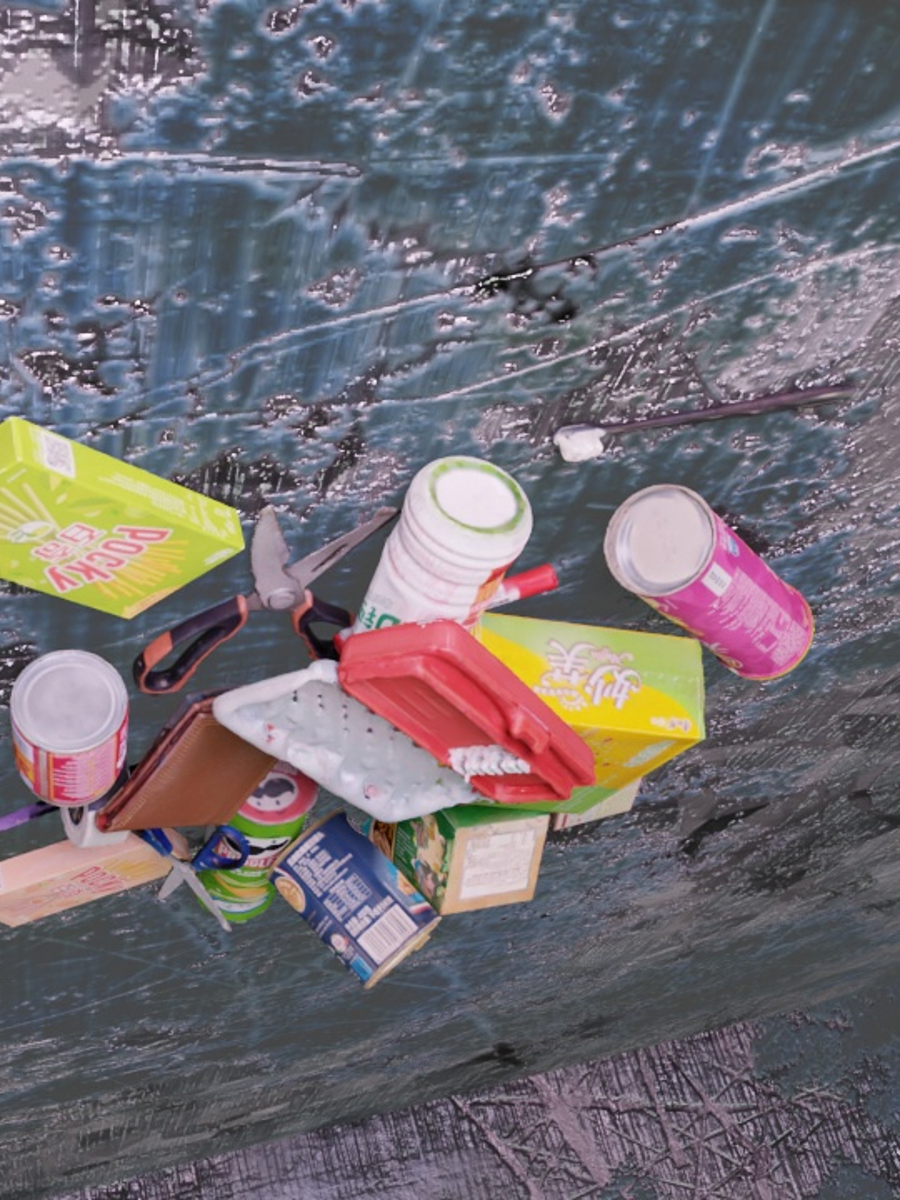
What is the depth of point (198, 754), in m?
0.955
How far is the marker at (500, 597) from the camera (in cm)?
93.9
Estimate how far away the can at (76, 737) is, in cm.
90.8
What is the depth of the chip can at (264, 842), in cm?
115.0
